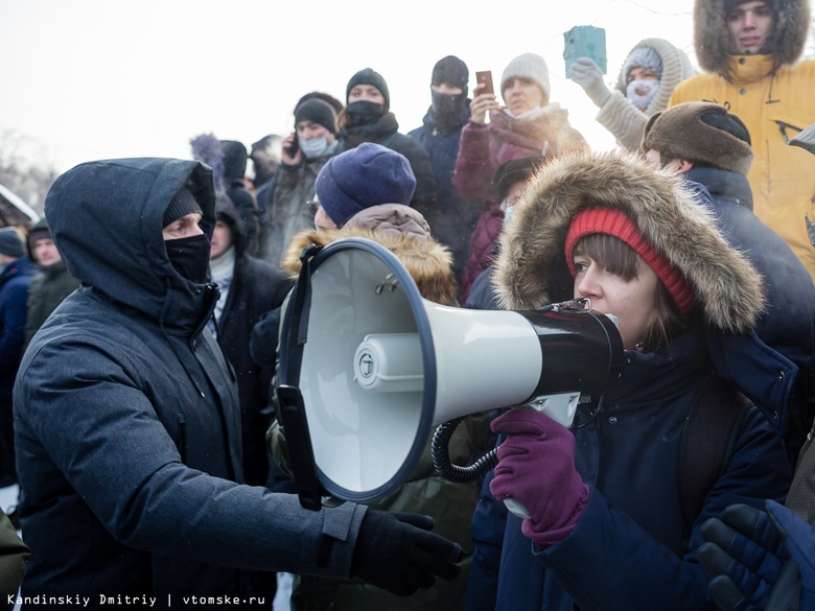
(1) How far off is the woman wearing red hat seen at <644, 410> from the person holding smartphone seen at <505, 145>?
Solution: 170 cm
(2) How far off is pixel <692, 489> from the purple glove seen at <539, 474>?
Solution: 28 cm
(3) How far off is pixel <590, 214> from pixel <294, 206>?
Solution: 230 cm
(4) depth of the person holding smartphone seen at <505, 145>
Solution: 324 cm
